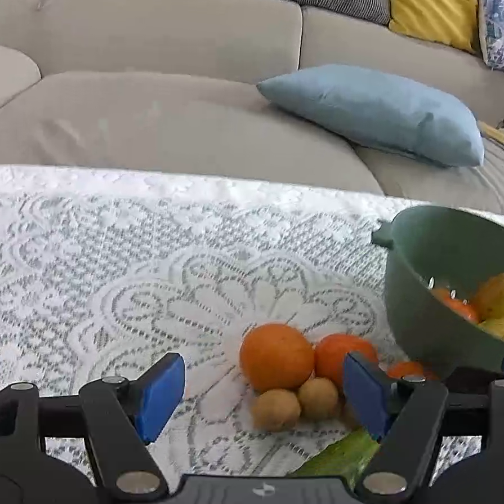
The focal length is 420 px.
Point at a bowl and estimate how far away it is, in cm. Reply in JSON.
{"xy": [459, 249], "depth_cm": 38.1}
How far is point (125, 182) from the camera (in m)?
0.473
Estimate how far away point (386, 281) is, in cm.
31.0
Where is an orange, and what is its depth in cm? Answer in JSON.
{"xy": [275, 356], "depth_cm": 24.8}
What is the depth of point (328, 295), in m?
0.363
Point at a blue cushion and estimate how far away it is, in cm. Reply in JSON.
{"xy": [500, 23], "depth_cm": 118.2}
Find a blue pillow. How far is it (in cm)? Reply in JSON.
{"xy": [396, 114], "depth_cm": 72.1}
